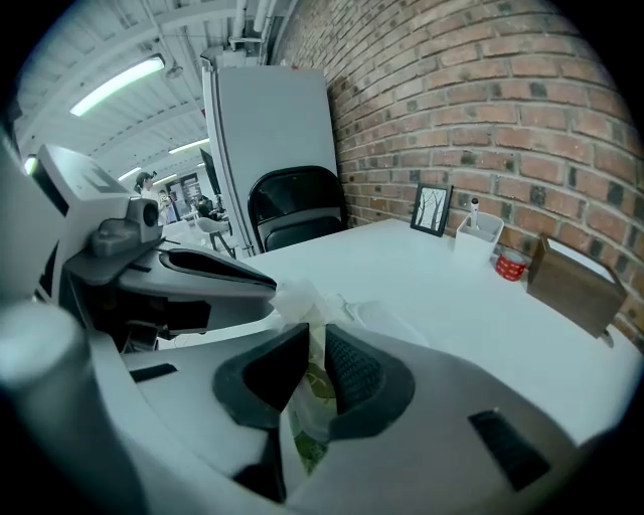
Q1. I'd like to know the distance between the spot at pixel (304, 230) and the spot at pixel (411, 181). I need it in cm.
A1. 47.8cm

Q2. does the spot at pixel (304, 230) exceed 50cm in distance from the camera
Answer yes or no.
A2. yes

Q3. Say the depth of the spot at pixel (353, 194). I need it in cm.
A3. 76.7cm

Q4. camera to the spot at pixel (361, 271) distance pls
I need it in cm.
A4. 30.5cm

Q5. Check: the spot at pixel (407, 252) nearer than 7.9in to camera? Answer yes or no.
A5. no

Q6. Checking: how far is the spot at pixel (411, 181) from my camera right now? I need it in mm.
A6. 451mm

